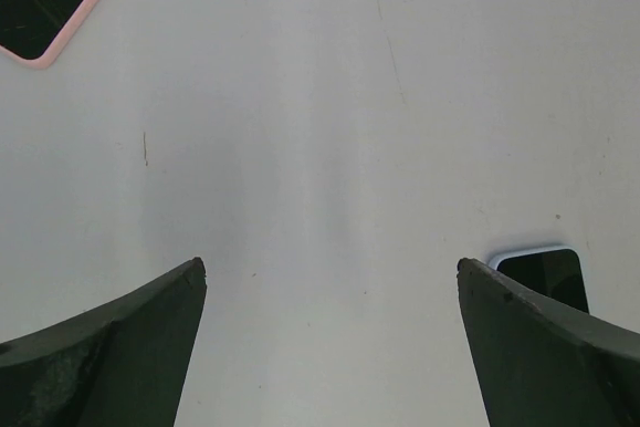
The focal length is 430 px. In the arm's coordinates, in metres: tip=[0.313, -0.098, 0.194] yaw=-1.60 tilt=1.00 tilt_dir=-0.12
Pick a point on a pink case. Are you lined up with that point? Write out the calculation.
Pink case: at (45, 60)
Spot straight below the gripper: (299, 268)
Offset right in the image ≈ -0.191 m
Offset up in the image ≈ 0.155 m
Image right, in the arm's axes = (cos(yaw), sin(yaw)) = (cos(-1.60), sin(-1.60)) = (-0.029, -1.000)
Image up, in the arm's axes = (-sin(yaw), cos(yaw)) = (1.000, -0.029)
Move = offset right × image right + offset up × image up = -0.191 × (-0.029, -1.000) + 0.155 × (1.000, -0.029) = (0.161, 0.187) m
New position = tip + move = (0.313, -0.098) + (0.161, 0.187) = (0.474, 0.089) m
Length of the move = √(0.161² + 0.187²) = 0.247 m
Lined up (within 0.02 m)? 0.247 ≥ 0.02, so no
